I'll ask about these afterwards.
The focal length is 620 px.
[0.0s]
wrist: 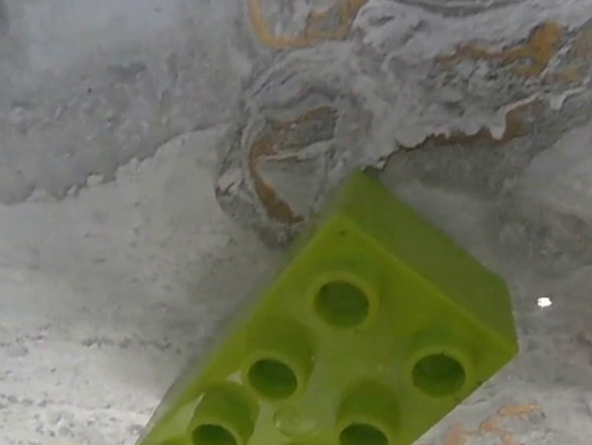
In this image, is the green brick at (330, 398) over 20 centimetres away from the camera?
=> no
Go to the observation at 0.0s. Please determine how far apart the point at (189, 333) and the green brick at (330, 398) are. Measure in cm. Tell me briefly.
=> I get 3.6 centimetres.
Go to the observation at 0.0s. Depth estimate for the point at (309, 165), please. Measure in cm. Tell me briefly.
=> About 9.7 centimetres from the camera.
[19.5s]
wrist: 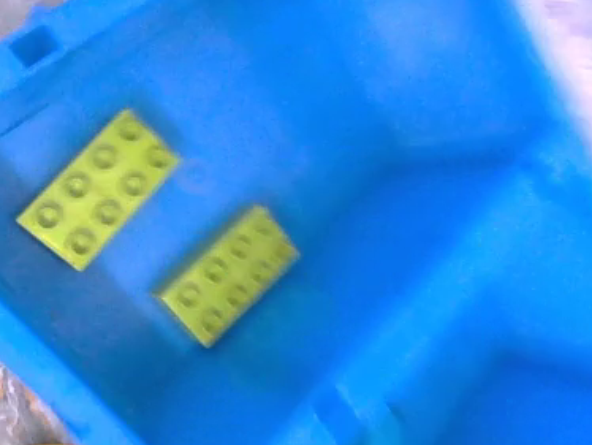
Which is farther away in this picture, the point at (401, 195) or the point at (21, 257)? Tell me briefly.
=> the point at (401, 195)
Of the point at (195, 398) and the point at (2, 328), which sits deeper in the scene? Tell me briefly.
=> The point at (195, 398) sits farther back.
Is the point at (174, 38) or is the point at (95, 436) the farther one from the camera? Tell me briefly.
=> I think the point at (174, 38).
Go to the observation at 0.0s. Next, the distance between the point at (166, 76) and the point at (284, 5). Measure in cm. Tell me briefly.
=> Looks like 2.1 centimetres.
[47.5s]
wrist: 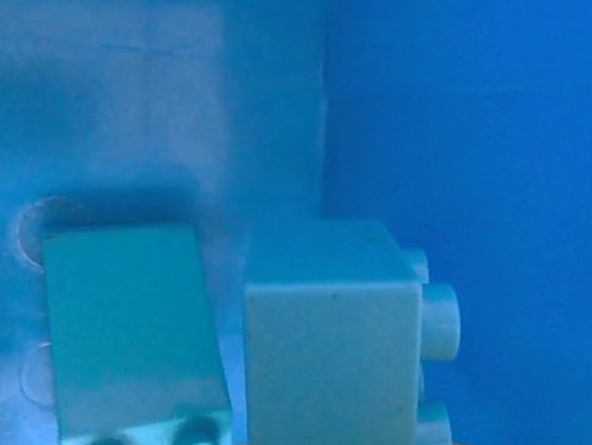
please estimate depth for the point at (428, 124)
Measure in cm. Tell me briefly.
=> Depth: 12.3 centimetres.
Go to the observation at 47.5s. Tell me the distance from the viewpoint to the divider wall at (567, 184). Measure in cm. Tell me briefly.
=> The depth is 9.1 centimetres.
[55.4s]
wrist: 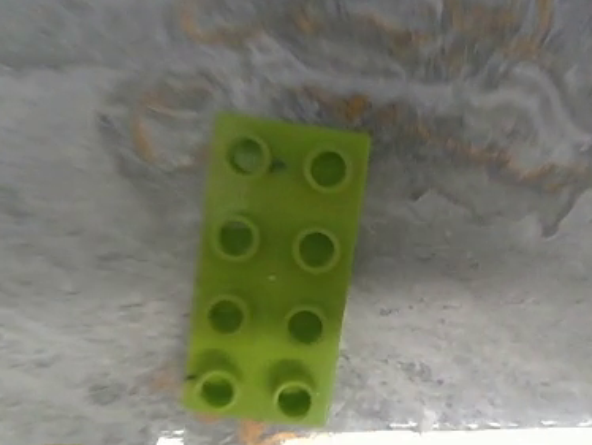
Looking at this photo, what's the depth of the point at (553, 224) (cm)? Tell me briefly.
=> Looks like 13.4 centimetres.
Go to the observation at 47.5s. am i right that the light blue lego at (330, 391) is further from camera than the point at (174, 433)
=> no
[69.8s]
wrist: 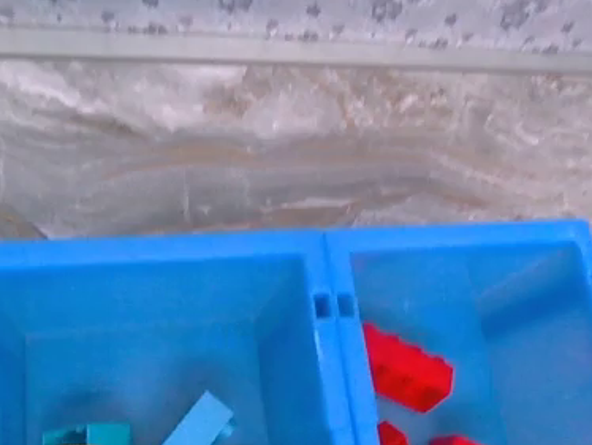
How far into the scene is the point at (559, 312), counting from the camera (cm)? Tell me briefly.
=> Its depth is about 33.3 centimetres.
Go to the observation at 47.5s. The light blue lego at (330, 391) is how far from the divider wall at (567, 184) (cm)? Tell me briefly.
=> About 5.0 centimetres apart.
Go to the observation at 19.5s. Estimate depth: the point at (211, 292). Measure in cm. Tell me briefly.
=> It's 28.6 centimetres away.
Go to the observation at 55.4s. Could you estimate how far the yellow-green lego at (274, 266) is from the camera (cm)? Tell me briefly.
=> The yellow-green lego at (274, 266) sits about 12.5 centimetres away.
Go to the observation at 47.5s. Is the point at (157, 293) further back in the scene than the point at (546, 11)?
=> yes
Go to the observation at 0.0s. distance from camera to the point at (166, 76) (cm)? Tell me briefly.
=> The point at (166, 76) sits about 9.6 centimetres away.
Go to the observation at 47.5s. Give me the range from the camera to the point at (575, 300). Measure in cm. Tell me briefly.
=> The point at (575, 300) sits about 9.0 centimetres away.
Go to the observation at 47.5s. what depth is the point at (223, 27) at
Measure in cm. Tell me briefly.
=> 14.9 centimetres or so.
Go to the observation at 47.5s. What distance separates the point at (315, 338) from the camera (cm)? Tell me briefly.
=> About 6.6 centimetres from the camera.
